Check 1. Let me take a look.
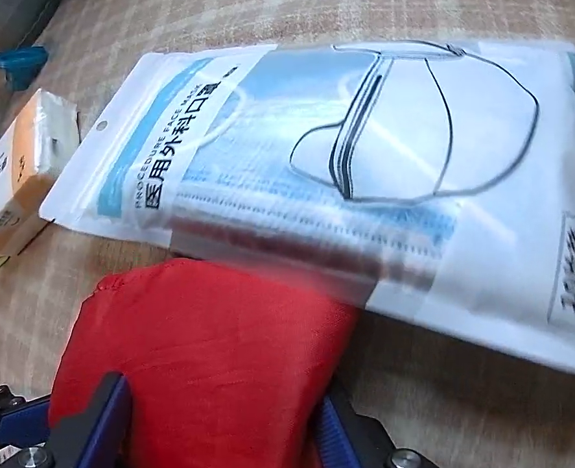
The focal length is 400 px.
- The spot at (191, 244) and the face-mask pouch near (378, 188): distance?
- They're about 6.6 cm apart.
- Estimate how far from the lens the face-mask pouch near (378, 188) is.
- I'd say 10.0 cm.
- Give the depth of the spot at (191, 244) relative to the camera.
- It's about 13.2 cm away.
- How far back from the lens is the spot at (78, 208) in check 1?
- Depth: 16.6 cm.
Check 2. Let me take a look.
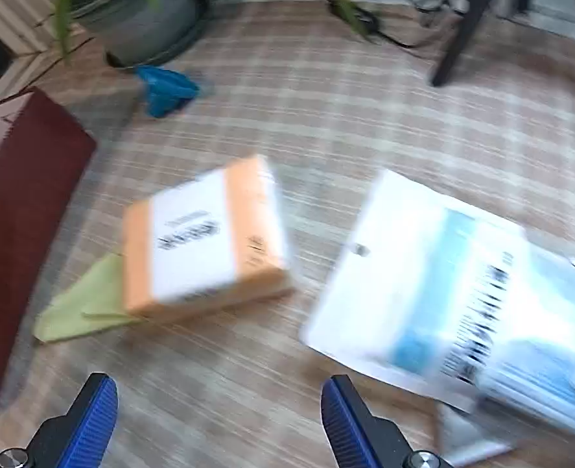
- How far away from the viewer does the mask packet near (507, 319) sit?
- It's about 18.1 cm away.
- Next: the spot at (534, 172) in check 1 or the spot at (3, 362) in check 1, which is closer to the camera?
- Looks like the spot at (534, 172) in check 1.
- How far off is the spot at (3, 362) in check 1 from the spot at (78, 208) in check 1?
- Approximately 19.0 cm.
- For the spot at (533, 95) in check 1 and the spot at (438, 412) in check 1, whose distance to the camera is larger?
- Looks like the spot at (438, 412) in check 1.
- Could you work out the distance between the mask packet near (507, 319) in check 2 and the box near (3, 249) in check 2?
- 37.3 cm or so.
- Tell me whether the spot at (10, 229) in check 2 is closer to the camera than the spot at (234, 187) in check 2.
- No
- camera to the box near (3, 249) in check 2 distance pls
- The box near (3, 249) in check 2 sits about 28.1 cm away.
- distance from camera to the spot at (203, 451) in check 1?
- Maybe 9.4 cm.
